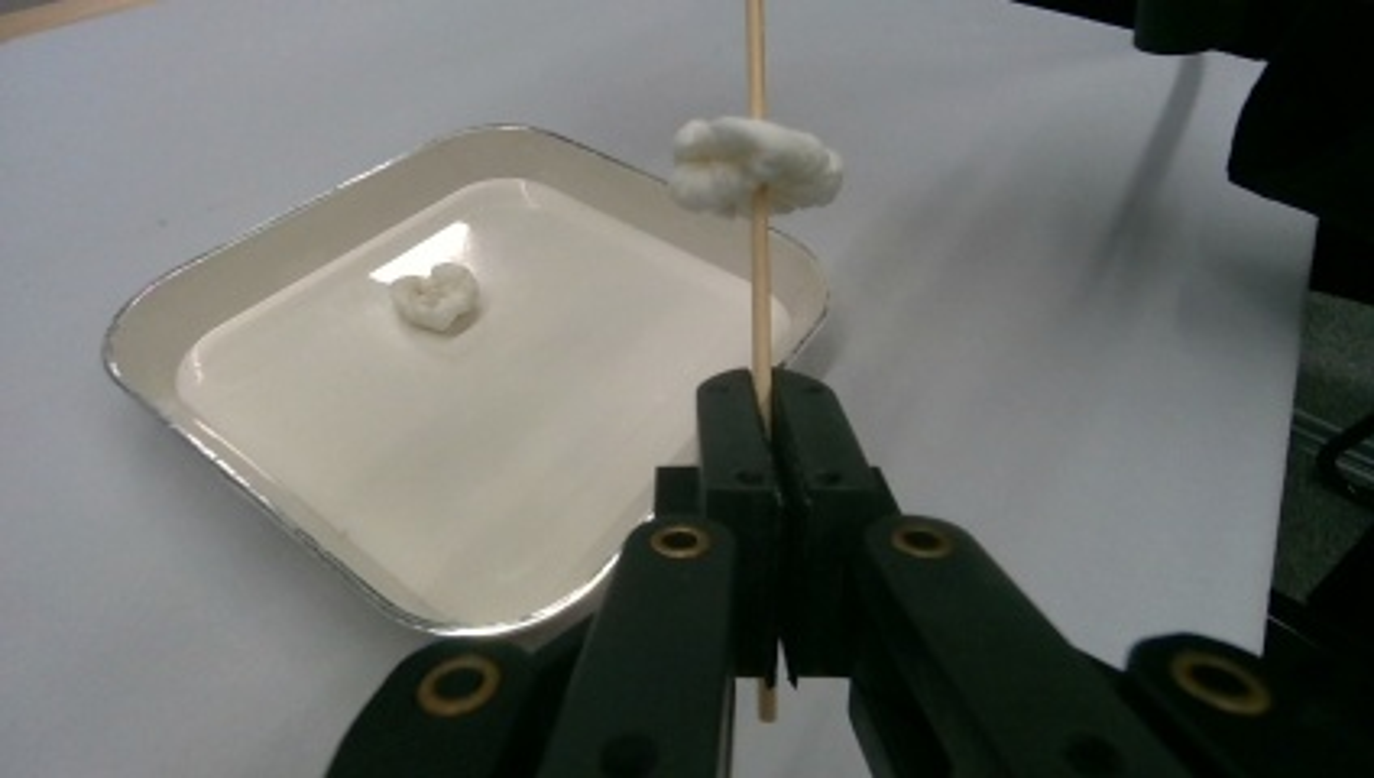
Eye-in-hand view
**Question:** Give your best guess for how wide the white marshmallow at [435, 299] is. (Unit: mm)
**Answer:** 22 millimeters

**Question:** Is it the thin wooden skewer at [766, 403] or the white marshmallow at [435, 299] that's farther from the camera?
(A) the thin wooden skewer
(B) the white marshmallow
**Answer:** (B) the white marshmallow

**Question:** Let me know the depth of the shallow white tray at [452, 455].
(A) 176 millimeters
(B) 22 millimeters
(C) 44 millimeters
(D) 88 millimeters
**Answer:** (A) 176 millimeters

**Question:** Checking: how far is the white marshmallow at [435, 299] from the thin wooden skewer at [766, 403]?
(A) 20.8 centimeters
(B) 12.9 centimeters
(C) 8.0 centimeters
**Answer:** (B) 12.9 centimeters

